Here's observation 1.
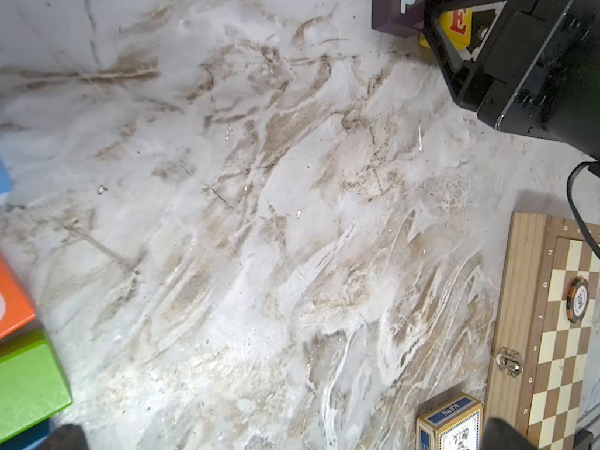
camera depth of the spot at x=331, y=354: 9.8 inches
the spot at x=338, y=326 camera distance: 9.9 inches
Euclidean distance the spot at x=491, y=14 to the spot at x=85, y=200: 10.6 inches
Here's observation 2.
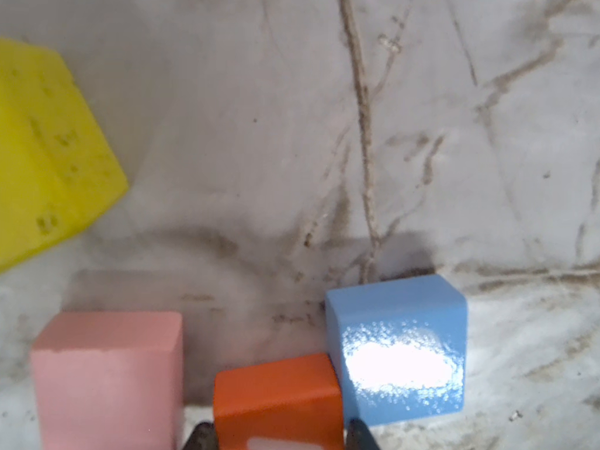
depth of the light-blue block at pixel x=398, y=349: 3.5 inches
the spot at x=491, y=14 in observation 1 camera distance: 10.4 inches
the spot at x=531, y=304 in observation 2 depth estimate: 4.4 inches
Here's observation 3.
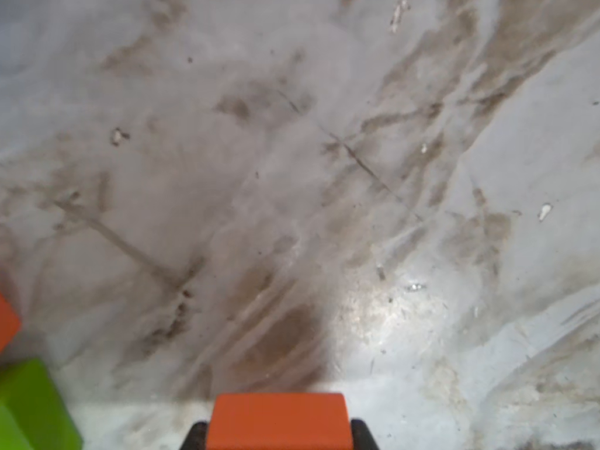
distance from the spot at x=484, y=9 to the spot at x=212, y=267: 3.2 inches
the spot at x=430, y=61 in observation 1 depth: 10.8 inches
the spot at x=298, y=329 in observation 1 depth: 9.2 inches
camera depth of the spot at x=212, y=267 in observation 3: 3.8 inches
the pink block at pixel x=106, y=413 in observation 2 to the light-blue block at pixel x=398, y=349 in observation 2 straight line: 2.5 inches
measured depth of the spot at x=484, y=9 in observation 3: 3.4 inches
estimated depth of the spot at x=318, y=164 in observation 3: 3.6 inches
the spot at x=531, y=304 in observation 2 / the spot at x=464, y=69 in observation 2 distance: 2.5 inches
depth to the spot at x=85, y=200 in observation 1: 6.3 inches
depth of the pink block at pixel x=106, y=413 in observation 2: 3.3 inches
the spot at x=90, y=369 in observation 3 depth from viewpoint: 3.9 inches
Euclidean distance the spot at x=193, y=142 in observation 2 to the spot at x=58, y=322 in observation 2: 1.9 inches
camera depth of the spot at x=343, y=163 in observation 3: 3.6 inches
